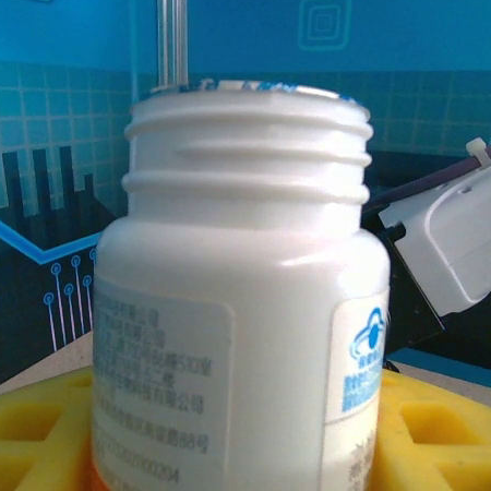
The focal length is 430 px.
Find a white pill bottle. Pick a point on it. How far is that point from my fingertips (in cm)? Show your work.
Where the fingertips would meet: at (226, 384), depth ≈ 9.3 cm
White pill bottle: at (240, 275), depth ≈ 5.0 cm
Forward = object depth - fingertip depth = 5.0 - 9.3 = -4.3 cm
Right of the fingertips ≈ 0.1 cm
Down from the fingertips ≈ -2.9 cm
Straight-line distance = √(forward² + right² + down²) = √((-4.3)² + 0.1² + (-2.9)²) = 5.2 cm
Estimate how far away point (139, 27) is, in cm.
68.0
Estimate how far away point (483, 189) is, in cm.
20.5
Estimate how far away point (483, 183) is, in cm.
20.7
